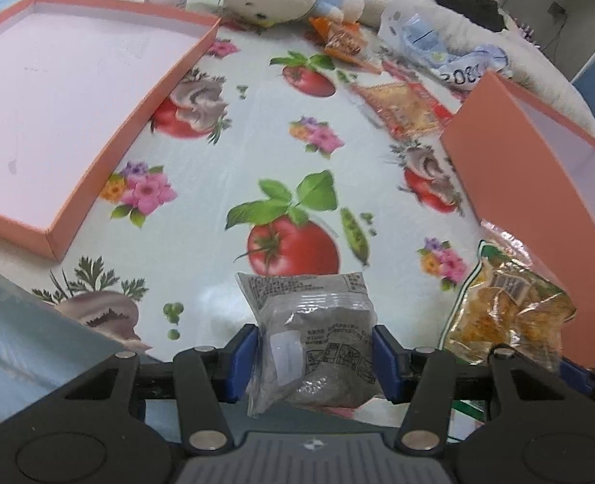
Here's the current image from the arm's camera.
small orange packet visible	Yes.
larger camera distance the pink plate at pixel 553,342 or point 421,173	No pink plate in view.
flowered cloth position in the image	230,149
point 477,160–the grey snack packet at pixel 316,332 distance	12.6 inches.
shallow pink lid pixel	42,110
